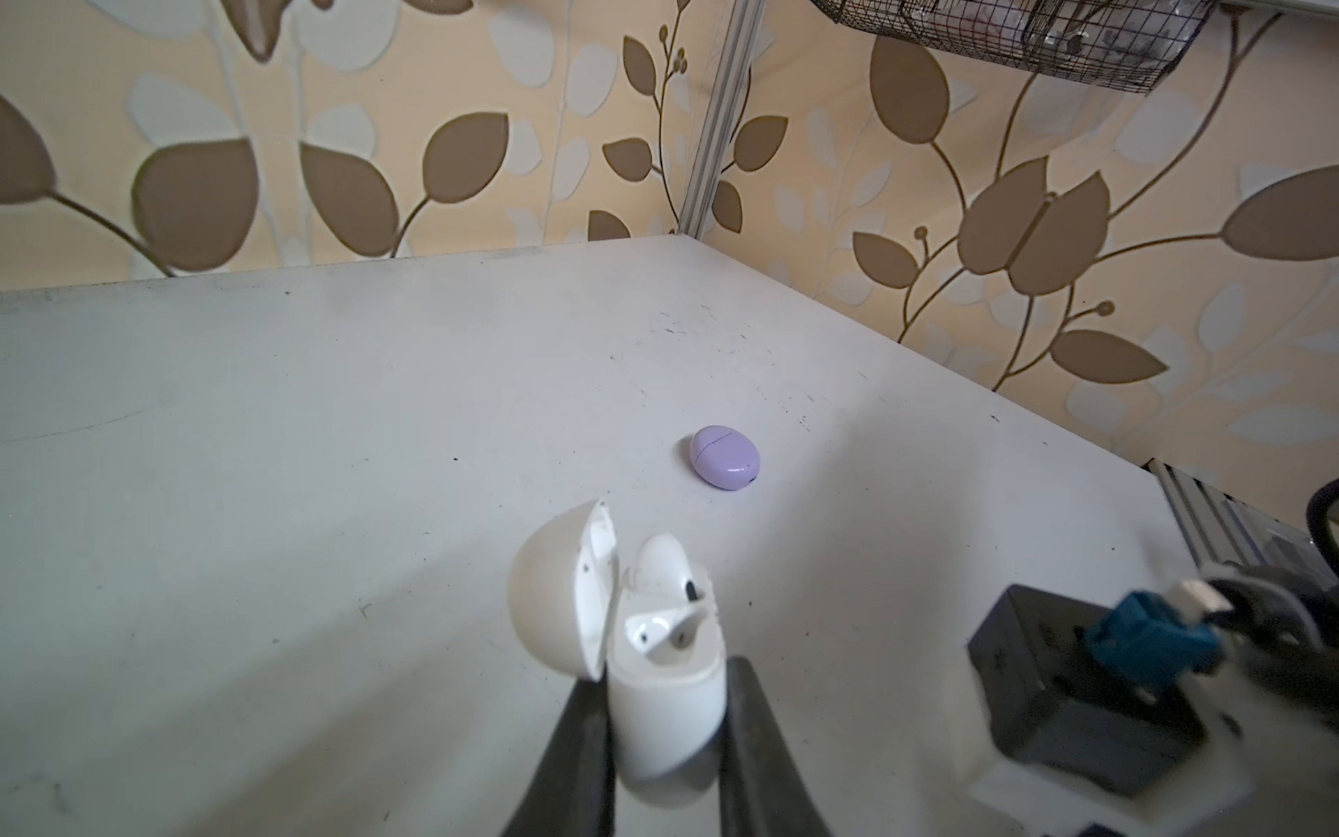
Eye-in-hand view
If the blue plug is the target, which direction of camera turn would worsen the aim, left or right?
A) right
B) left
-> B
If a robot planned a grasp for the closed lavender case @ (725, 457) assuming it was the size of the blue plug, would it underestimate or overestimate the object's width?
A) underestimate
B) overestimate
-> A
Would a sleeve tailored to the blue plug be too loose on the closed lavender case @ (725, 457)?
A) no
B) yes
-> A
